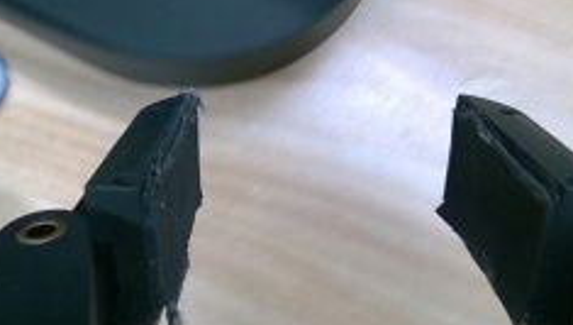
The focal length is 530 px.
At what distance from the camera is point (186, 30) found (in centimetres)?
19.0

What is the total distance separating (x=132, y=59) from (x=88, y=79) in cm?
3.1

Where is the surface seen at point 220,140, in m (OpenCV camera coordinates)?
(-0.023, -0.008, 0.186)

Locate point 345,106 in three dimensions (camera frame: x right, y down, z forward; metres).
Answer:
(0.021, -0.020, 0.191)

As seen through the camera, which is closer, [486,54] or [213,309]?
[213,309]

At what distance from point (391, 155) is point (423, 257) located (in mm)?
36

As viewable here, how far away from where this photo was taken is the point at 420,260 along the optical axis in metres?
0.18

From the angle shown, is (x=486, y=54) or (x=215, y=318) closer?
(x=215, y=318)

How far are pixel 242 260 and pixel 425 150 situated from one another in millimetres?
75

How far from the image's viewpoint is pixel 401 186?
0.19m

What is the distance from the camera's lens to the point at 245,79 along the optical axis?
0.19 meters

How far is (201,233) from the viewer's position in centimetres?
18.0

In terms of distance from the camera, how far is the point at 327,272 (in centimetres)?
18.1

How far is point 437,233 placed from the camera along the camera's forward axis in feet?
0.61

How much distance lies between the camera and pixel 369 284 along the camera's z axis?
0.595 ft

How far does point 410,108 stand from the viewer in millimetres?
193

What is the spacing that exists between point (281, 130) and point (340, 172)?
25mm

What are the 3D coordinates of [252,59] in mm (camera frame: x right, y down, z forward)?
(-11, -33, 169)

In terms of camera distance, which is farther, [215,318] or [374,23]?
[374,23]

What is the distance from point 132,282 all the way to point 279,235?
0.355ft

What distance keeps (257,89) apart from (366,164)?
4.7cm
